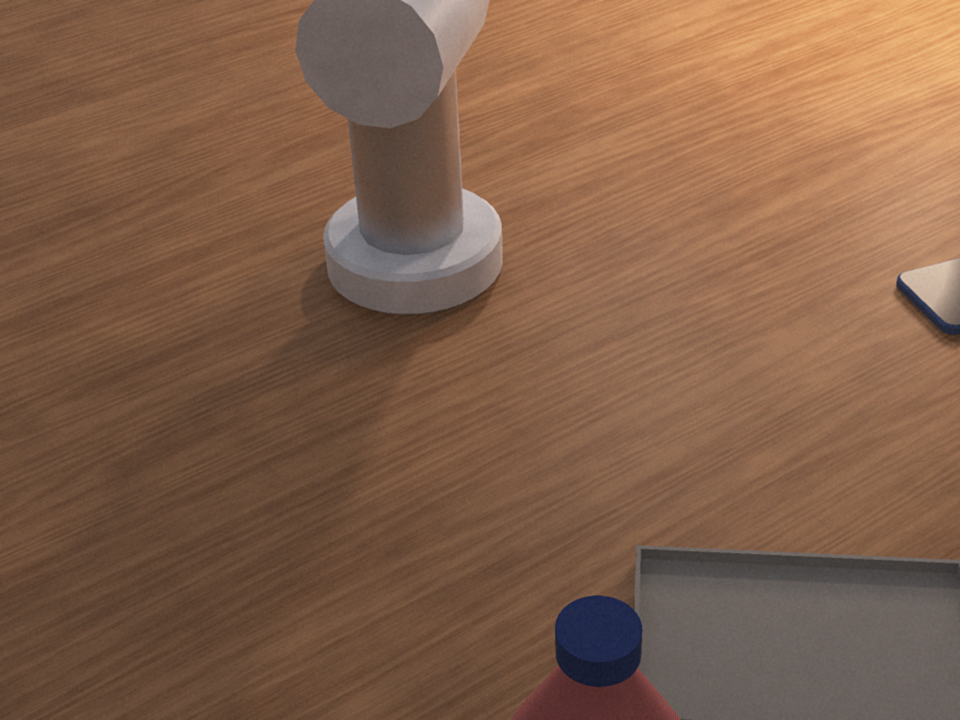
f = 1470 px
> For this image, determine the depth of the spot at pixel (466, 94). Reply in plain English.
The distance between the lens and the spot at pixel (466, 94) is 127.3 cm.
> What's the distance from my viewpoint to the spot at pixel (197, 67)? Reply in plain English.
The camera is separated from the spot at pixel (197, 67) by 133.3 cm.
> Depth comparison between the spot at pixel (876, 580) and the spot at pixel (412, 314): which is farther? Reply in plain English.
In terms of distance to the camera, between the spot at pixel (876, 580) and the spot at pixel (412, 314) the larger belongs to the spot at pixel (412, 314).
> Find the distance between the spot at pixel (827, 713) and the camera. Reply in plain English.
Relative to the camera, the spot at pixel (827, 713) sits at a depth of 73.9 cm.
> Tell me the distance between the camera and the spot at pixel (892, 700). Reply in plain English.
The range from the camera to the spot at pixel (892, 700) is 74.4 cm.
